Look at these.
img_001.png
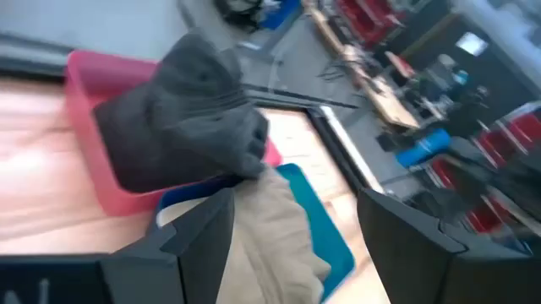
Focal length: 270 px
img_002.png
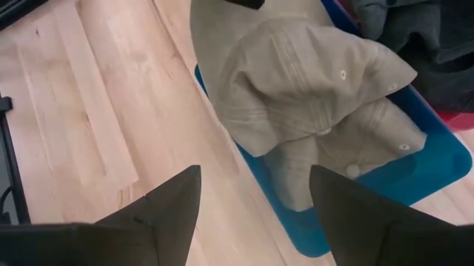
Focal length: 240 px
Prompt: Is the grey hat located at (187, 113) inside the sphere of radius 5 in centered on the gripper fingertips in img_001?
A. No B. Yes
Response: A

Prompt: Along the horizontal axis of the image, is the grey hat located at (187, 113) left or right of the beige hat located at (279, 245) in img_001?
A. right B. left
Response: B

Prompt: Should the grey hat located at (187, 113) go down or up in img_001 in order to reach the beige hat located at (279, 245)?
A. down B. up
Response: A

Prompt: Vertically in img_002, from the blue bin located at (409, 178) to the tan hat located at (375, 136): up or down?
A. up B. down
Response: A

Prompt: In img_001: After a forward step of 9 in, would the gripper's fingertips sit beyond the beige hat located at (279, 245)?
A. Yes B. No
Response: A

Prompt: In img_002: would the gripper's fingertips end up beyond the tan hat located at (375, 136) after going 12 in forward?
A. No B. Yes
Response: B

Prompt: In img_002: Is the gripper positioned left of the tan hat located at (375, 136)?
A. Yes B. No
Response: A

